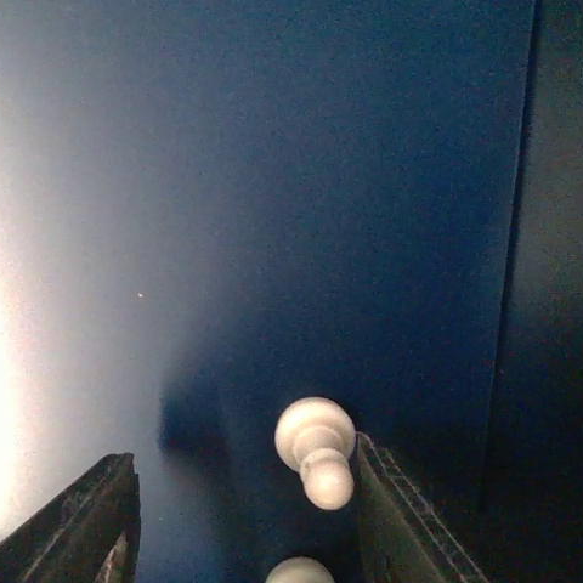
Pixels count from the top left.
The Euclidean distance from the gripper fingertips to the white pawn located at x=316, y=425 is 1.5 cm.
